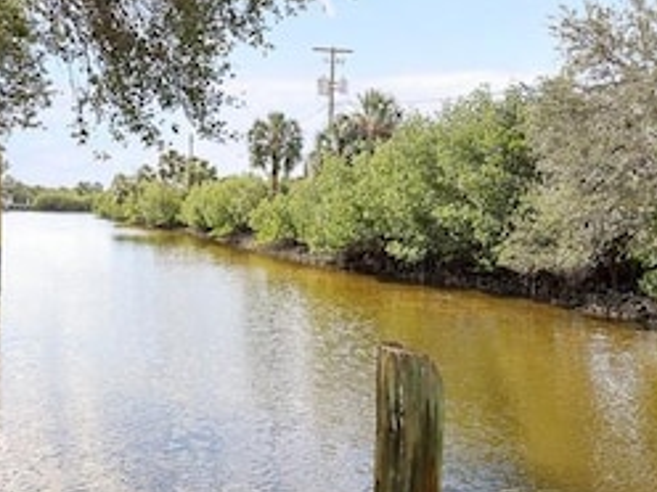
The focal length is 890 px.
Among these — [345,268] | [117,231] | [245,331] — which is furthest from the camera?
[117,231]

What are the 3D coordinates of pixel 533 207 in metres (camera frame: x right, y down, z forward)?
(5.02, -0.98, 22.29)

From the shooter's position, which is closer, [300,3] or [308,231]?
[300,3]

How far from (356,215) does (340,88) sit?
20394 mm

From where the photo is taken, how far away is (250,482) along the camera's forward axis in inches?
319

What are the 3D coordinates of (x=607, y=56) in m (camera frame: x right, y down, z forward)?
(5.67, -3.90, 18.37)

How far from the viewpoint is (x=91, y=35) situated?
5.35 m

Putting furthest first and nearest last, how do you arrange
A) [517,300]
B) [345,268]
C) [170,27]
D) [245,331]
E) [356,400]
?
1. [345,268]
2. [517,300]
3. [245,331]
4. [356,400]
5. [170,27]

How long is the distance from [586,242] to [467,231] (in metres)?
7.51

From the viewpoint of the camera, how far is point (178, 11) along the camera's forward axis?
5.02 m

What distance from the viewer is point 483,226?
24573 millimetres

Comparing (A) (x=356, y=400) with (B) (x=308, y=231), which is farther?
(B) (x=308, y=231)

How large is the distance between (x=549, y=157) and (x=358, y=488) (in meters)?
13.6

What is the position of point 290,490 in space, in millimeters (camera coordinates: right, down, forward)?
(-356, 2140, 7900)

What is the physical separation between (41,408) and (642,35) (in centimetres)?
1339

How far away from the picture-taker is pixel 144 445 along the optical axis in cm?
925

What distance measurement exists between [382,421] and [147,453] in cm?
600

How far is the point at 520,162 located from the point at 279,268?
11890 millimetres

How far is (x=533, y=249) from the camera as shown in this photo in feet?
70.7

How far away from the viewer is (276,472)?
844 centimetres

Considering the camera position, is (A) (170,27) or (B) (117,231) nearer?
(A) (170,27)

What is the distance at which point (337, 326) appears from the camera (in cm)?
1842

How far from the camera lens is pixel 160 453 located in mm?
8993
